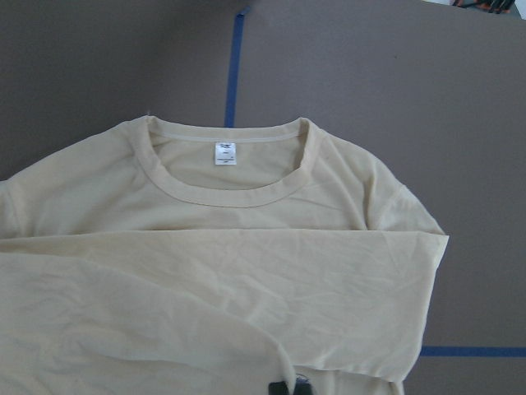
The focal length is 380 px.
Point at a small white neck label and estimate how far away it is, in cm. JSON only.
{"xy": [225, 150], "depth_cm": 37.2}
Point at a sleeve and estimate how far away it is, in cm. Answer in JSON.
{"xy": [10, 230], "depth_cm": 31.8}
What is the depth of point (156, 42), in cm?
36.8
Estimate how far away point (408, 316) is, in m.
0.358
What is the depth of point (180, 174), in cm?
35.8
